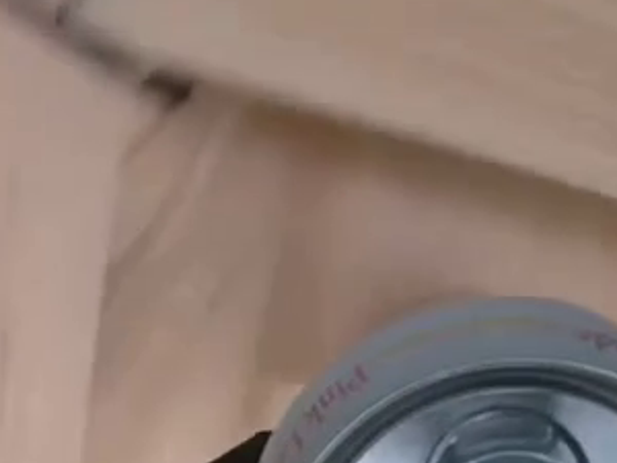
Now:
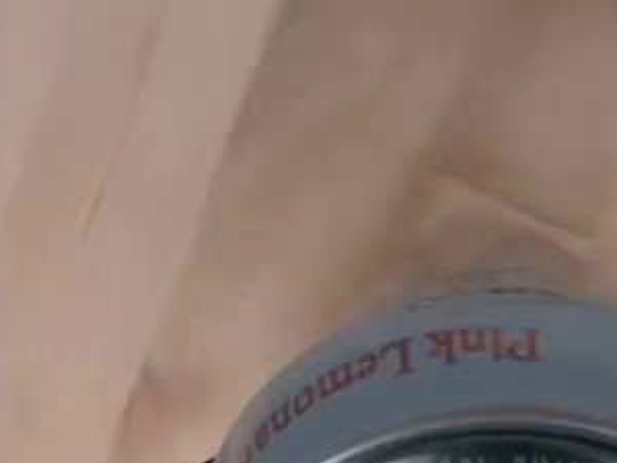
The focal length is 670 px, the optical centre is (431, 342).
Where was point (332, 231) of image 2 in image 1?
[195, 440]
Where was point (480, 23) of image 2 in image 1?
[274, 245]
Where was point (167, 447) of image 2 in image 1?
out of view
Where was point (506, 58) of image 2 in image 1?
[303, 266]
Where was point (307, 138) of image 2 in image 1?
[156, 369]
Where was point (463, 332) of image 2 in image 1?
moved
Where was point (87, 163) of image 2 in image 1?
out of view
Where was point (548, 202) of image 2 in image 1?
hidden
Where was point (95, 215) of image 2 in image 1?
out of view
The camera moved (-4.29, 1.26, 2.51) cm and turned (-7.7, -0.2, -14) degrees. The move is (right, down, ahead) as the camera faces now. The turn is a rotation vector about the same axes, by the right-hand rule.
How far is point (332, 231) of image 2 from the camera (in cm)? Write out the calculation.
In image 1: (195, 440)
Lens distortion: small
Corrected for the turn = (195, 440) rotated by (7.7, 0.2, 14) degrees = (193, 291)
Disparity in x = 193 - 332 = -139 px
Pixels from centre = 193 - 431 = -238 px
Depth = (focal length × move right - pixels from centre × move ahead) / disparity = (670 × (-4.29) - (-238) × 2.51) / (-139) = (-2874.3 - (-597.38)) / (-139) = -2276.92 / (-139) = 16.4 cm
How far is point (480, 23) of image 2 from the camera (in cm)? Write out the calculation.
In image 1: (274, 245)
Lens distortion: small
Corrected for the turn = (274, 245) rotated by (7.7, 0.2, 14) degrees = (312, 115)
Disparity in x = 312 - 480 = -168 px
Pixels from centre = 312 - 431 = -119 px
Depth = (focal length × move right - pixels from centre × move ahead) / disparity = (670 × (-4.29) - (-119) × 2.51) / (-168) = (-2874.3 - (-298.69)) / (-168) = -2575.61 / (-168) = 15.3 cm
